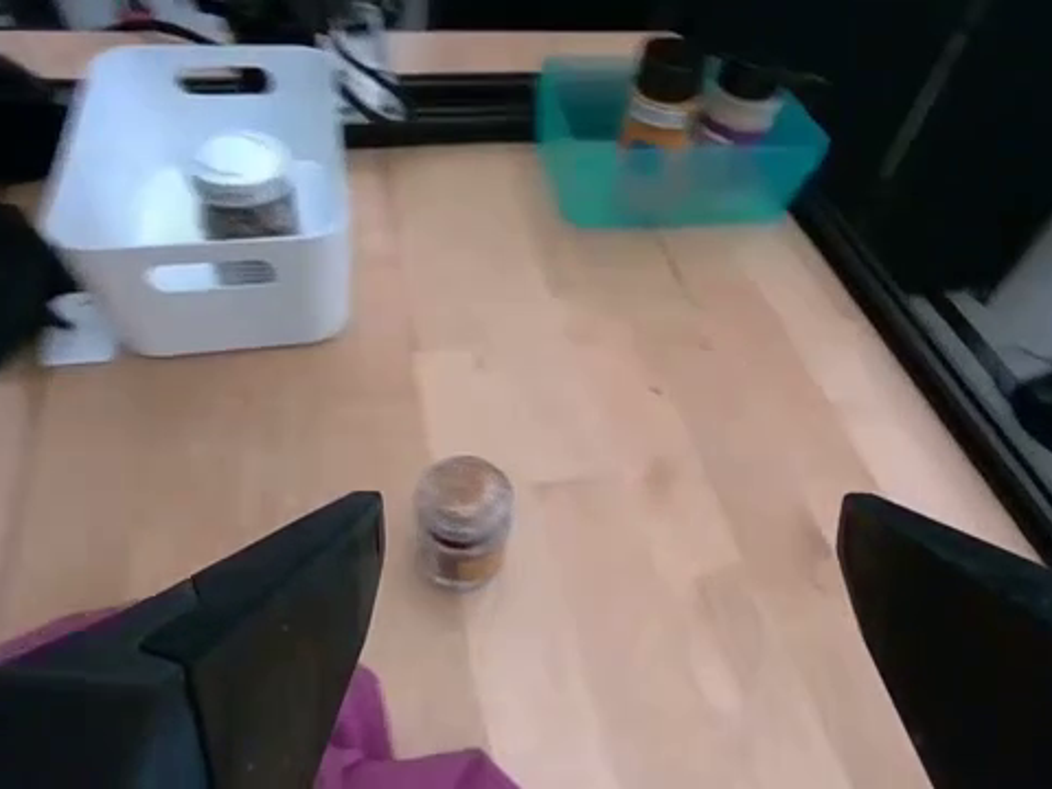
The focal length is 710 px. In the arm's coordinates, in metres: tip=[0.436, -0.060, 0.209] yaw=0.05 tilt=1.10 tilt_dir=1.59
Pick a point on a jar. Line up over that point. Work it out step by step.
Jar: pixel (242, 183)
Going straight down, the gripper lands: below the image
Gap right in the image ~ -0.146 m
Gap up in the image ~ 0.231 m
Image right, in the arm's axes = (cos(yaw), sin(yaw)) = (cos(0.05), sin(0.05)) = (0.999, 0.050)
Image up, in the arm's axes = (-sin(yaw), cos(yaw)) = (-0.050, 0.999)
Move = gap right * image right + gap up * image up = -0.146 * (0.999, 0.050) + 0.231 * (-0.050, 0.999) = (-0.157, 0.223) m
New position = tip + move = (0.436, -0.060) + (-0.157, 0.223) = (0.279, 0.163) m
Distance to move = sqrt((-0.157)**2 + 0.223**2) = 0.273 m
Lined up to begin with (within 0.02 m)? 0.273 >= 0.02, so no
